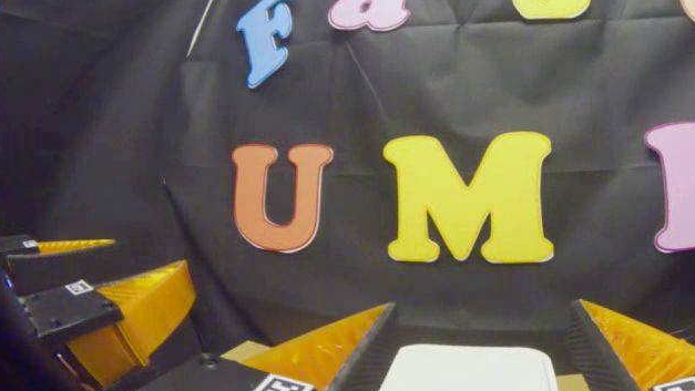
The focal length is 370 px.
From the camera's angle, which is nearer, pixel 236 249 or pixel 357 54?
pixel 357 54

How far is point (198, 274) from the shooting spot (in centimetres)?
98.8

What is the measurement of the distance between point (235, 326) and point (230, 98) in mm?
708

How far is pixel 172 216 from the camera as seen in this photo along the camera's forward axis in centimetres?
101.9

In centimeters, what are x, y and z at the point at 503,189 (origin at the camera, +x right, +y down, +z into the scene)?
(28.7, -1.2, 62.5)

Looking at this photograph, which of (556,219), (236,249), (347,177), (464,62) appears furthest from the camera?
(236,249)

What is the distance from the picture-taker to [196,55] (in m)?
1.01

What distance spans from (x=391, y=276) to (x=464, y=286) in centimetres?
15.2

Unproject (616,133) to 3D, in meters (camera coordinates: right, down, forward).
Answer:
(0.487, -0.132, 0.526)

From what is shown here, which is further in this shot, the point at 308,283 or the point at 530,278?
the point at 308,283

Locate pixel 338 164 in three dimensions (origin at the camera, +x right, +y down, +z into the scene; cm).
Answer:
(-2.0, -7.6, 78.8)

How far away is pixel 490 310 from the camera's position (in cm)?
63.8

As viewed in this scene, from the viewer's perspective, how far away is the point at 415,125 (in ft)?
2.33

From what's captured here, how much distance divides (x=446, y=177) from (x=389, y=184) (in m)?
0.12

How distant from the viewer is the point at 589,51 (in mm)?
552

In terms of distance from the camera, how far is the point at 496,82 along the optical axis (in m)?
0.64

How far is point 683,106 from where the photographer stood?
1.463ft

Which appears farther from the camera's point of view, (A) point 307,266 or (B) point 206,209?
(B) point 206,209

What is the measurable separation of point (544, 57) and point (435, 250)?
0.50 metres

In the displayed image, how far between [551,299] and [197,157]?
0.98 m

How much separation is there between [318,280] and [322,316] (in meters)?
0.10

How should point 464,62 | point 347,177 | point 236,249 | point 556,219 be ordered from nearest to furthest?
point 556,219 < point 464,62 < point 347,177 < point 236,249

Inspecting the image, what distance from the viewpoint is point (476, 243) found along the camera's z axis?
65.4 cm
